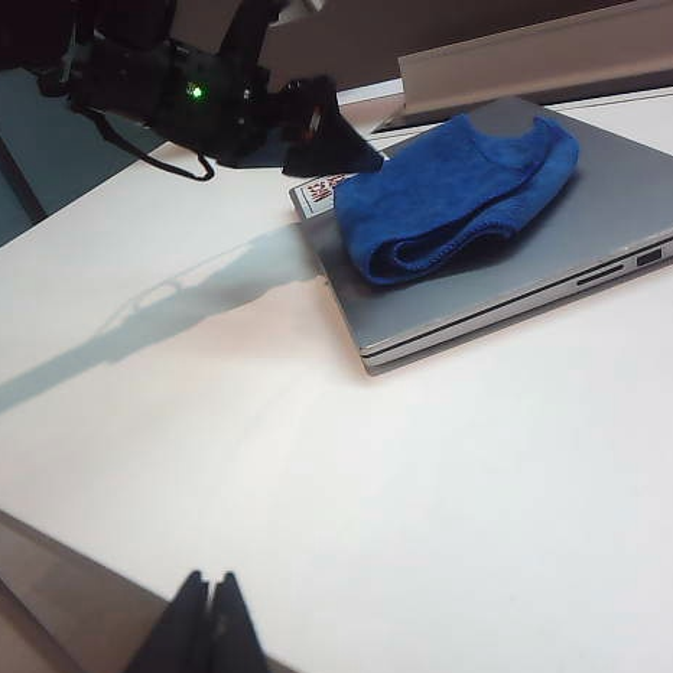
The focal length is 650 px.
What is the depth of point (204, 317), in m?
0.517
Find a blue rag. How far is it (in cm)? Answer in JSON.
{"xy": [461, 187], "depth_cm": 44.1}
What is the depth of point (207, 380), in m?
0.434
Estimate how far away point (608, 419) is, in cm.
28.3
